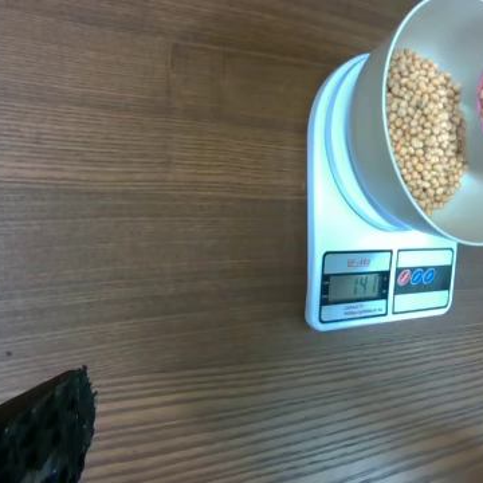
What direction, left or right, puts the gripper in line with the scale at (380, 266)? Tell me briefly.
Easy: right.

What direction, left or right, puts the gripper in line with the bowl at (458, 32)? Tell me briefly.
Easy: right.

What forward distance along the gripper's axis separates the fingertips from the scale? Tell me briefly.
The scale is 23.7 cm ahead.

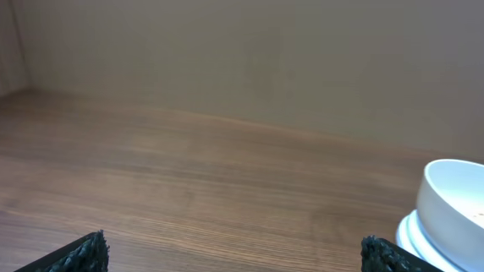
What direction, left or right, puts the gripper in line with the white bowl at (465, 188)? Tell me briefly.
Easy: right.

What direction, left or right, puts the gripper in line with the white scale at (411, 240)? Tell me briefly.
Easy: right.

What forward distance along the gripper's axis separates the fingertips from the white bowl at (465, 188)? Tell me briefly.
The white bowl at (465, 188) is 22.9 cm ahead.

